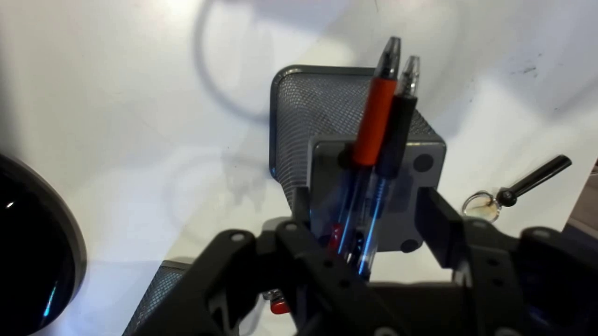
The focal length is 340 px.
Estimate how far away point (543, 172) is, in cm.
31.2
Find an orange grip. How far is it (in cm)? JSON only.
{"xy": [372, 126], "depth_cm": 14.5}
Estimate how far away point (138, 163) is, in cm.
26.5
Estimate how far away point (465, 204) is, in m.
0.324
